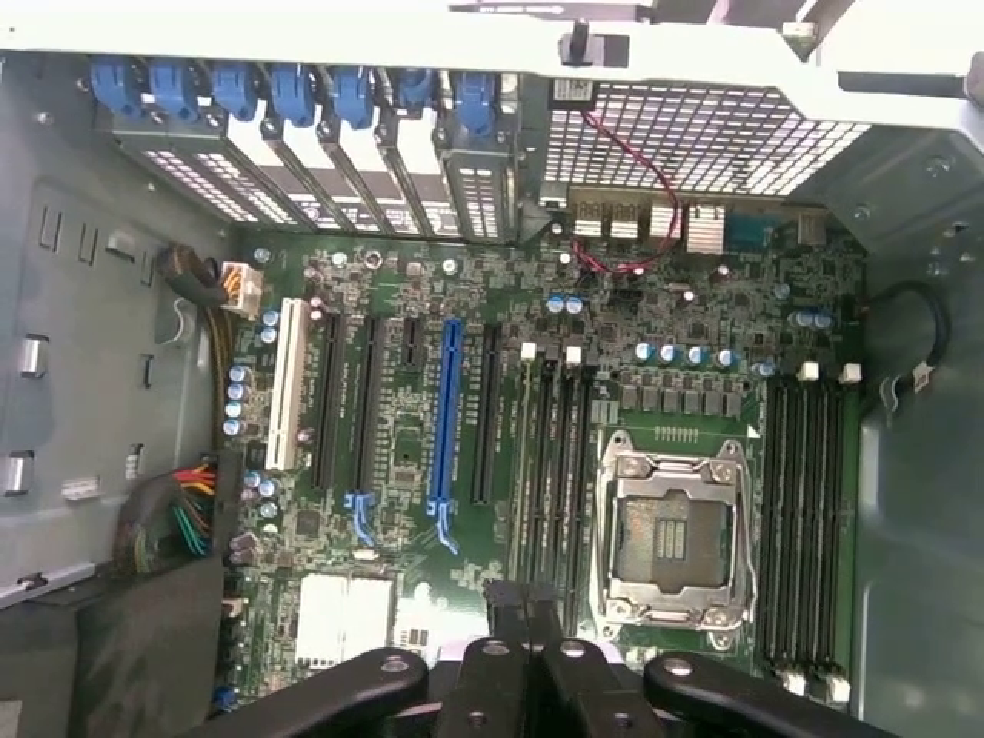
I'd like the distance from the camera to the motherboard at <455, 415>. Use centimeters. Round it.
=> 31 centimetres
For a two-finger grasp, how wide is the CPU socket at <671, 568>? Use centimeters. Round it.
=> 8 centimetres
